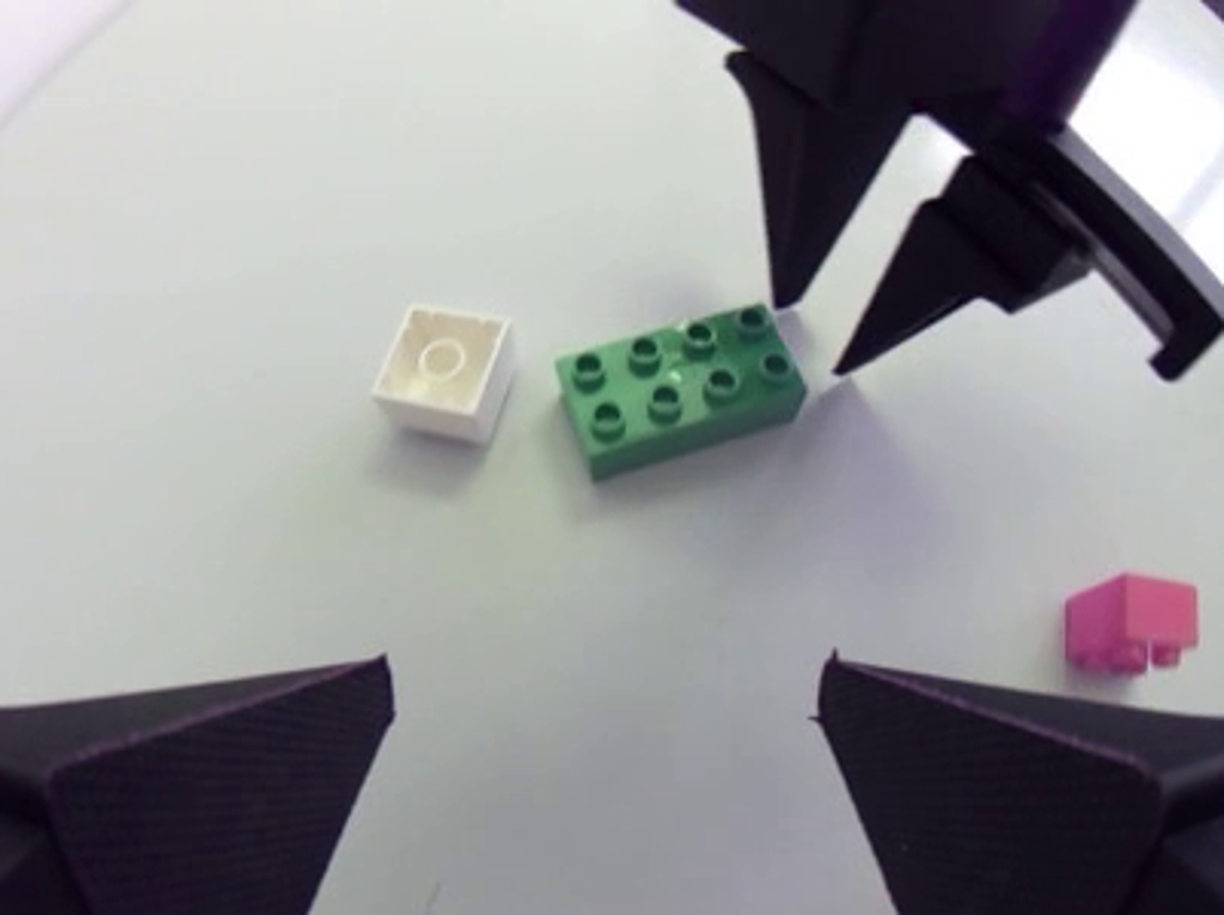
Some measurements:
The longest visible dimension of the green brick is 6 centimetres.
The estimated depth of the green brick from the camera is 18 centimetres.
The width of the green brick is 3 centimetres.
